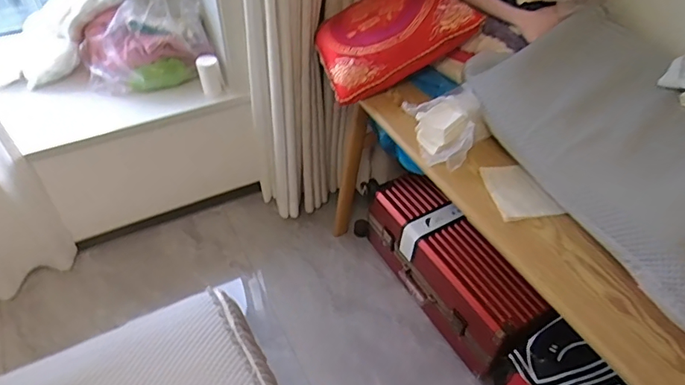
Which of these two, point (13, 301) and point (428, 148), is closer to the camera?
point (428, 148)

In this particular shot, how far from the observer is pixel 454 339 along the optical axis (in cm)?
144.3

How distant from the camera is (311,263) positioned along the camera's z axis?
1.697m

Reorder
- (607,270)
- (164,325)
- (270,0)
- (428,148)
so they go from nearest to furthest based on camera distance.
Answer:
(607,270) < (164,325) < (428,148) < (270,0)

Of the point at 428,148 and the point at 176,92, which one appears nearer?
the point at 428,148

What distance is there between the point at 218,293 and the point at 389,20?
29.56 inches

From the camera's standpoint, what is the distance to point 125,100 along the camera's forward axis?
1.585 m

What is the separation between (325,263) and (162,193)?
2.140 ft

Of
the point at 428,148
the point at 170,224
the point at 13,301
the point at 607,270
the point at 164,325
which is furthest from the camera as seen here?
the point at 170,224

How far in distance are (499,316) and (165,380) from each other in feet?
2.802

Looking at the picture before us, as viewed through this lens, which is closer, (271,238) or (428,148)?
(428,148)

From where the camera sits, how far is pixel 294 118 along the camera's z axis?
5.074 ft

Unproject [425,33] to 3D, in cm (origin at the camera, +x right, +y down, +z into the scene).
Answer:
(19.6, -37.9, 113.5)

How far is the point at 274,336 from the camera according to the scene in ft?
4.805

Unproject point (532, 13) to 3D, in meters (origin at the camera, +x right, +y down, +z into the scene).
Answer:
(0.453, -0.426, 1.139)

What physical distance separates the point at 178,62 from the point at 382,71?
2.410 feet

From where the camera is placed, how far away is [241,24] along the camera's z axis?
136.8cm

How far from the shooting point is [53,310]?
4.931ft

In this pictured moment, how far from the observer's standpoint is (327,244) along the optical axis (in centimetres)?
175.3

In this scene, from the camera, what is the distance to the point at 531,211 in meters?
0.996

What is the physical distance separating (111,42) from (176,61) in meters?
0.202

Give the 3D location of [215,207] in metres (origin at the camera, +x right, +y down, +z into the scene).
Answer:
(-0.485, 0.057, 1.816)

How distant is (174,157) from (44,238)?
1.548ft
